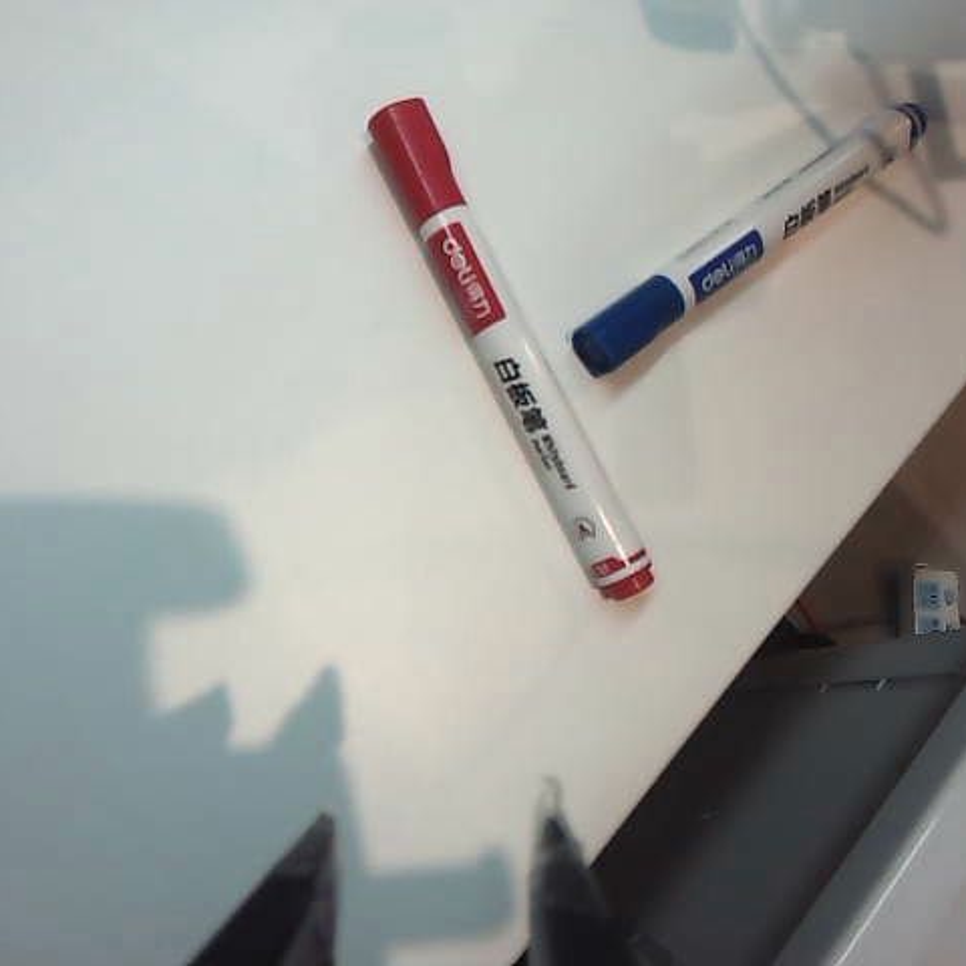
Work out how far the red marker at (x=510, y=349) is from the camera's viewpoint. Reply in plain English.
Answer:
That's 240 millimetres.
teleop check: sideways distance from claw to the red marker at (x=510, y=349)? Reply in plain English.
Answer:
Just about 3 millimetres right.
